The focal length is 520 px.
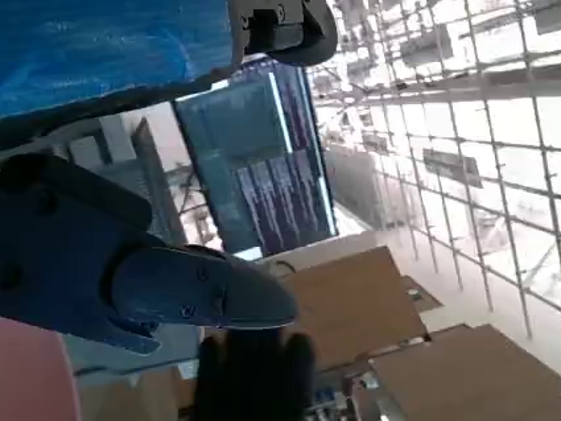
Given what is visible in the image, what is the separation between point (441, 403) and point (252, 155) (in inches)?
82.43

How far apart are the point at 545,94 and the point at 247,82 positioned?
2.59m

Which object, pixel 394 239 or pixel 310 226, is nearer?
pixel 310 226

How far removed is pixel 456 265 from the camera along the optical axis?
462.4cm

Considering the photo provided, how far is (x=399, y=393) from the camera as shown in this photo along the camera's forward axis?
2908 millimetres

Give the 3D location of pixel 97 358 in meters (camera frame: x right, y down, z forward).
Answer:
(-0.408, 0.329, 1.137)

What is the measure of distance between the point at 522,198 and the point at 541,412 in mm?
1579

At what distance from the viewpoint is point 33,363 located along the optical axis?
34.4 centimetres

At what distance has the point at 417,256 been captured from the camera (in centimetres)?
524.0

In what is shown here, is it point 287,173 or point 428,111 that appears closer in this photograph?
point 287,173

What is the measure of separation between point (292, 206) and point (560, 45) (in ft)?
7.82

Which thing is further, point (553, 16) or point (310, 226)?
point (553, 16)

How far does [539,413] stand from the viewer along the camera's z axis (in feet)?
8.42

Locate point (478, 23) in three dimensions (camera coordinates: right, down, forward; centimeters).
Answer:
(134.8, -128.0, 354.8)

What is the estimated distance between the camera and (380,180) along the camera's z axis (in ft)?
18.01

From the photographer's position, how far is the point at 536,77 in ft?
10.36

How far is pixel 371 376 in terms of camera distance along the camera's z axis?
3200mm

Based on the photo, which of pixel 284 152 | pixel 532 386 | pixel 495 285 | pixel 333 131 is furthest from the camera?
pixel 333 131

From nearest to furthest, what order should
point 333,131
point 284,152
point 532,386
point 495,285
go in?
point 284,152, point 532,386, point 495,285, point 333,131

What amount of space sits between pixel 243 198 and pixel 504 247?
3.25 metres

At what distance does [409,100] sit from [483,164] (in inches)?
38.15

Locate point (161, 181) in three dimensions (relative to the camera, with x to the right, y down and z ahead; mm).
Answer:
(-284, -70, 1223)

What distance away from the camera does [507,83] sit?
342.2 cm
